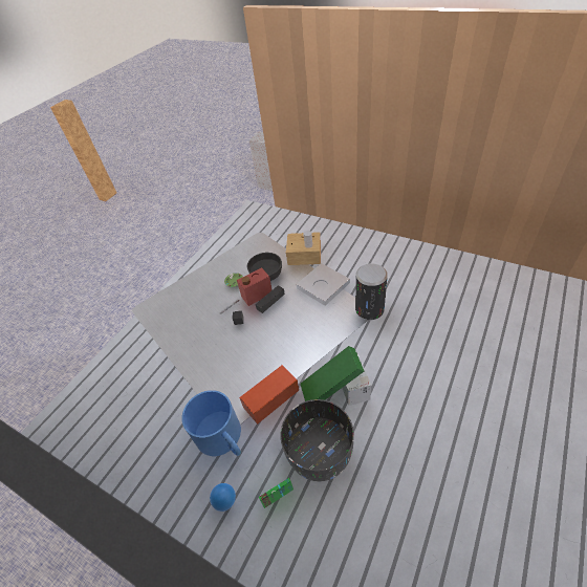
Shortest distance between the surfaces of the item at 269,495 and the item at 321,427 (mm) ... 19 millimeters
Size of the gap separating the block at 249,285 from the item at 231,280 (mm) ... 34 millimeters
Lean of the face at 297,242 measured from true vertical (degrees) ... 89 deg
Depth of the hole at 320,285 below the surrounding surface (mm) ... 4 millimeters
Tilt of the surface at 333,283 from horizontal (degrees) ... 1 deg
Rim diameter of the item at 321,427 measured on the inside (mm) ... 122 millimeters
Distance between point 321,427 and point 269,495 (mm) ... 160 millimeters
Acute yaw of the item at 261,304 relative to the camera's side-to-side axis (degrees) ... 48 deg
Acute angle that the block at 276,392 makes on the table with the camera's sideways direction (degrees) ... 40 deg
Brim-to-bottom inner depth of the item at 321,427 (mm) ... 61 millimeters
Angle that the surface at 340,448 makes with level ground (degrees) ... 0 deg
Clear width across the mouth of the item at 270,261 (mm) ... 86 millimeters
